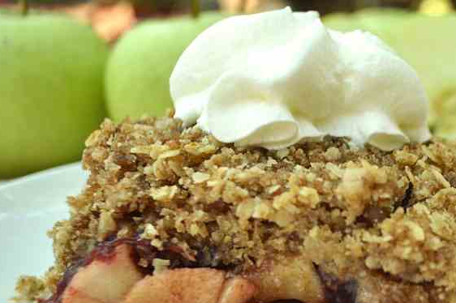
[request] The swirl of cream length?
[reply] 57 mm
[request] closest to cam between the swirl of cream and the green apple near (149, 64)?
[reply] the swirl of cream
